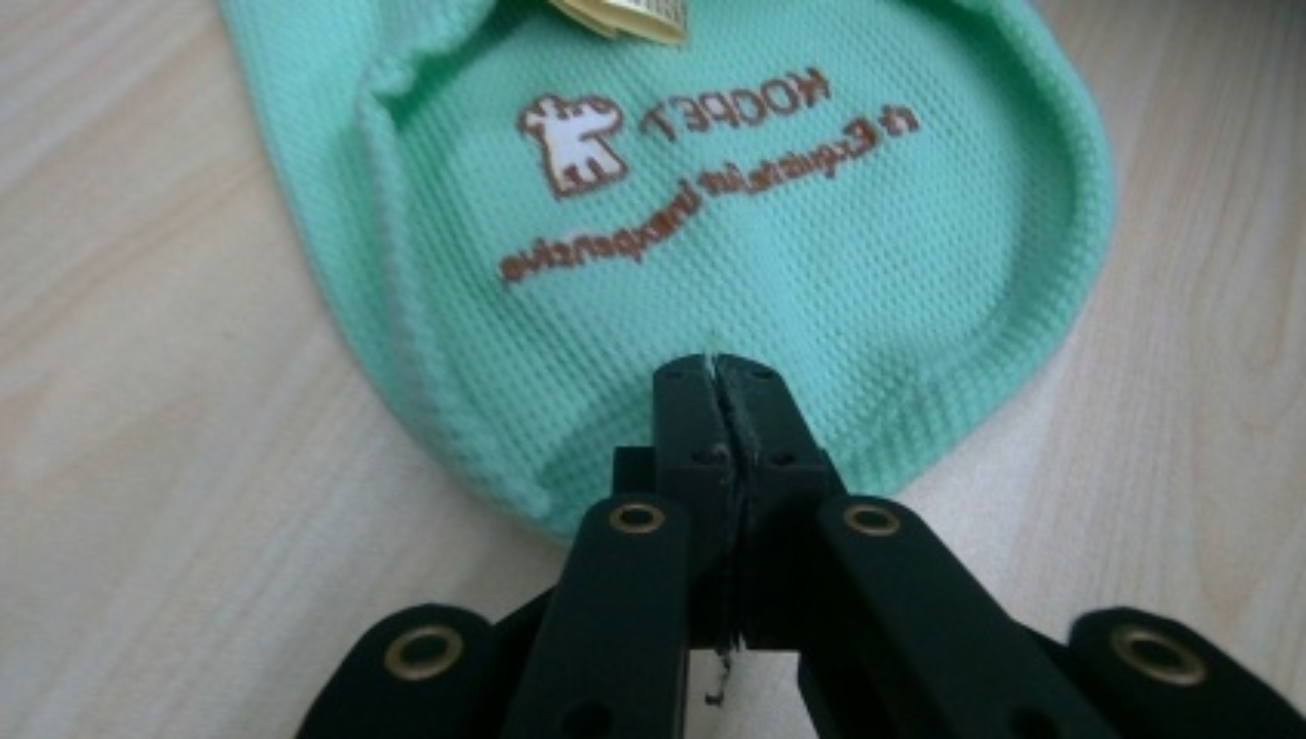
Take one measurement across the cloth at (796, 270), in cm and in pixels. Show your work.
True span ~ 14.7 cm
Opposite edges: (318, 270), (1095, 270)
Apparent span = 1095 - 318 = 777 px
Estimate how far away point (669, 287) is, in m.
0.104
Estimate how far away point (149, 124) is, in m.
0.126
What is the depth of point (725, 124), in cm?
13.0
